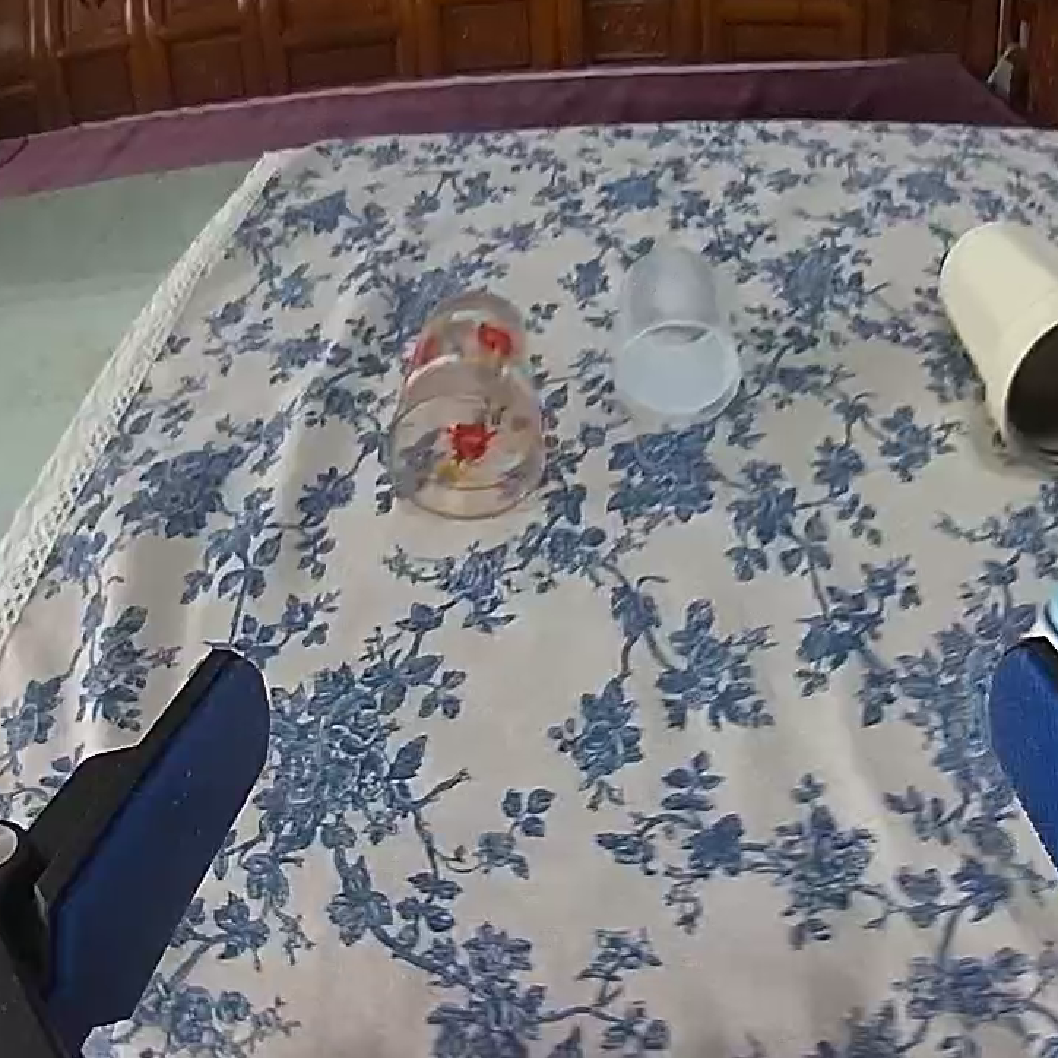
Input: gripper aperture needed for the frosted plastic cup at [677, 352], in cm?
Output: 5.3 centimeters
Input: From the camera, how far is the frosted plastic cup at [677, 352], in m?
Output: 0.418 meters
